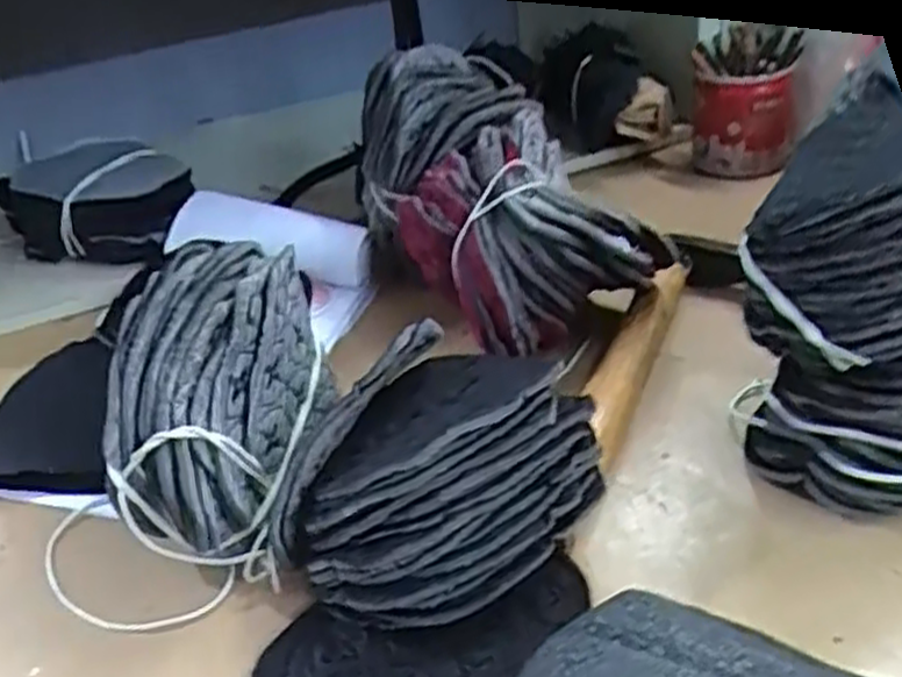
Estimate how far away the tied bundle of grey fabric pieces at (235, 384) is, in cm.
35.4
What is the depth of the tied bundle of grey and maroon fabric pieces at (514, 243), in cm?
48.0
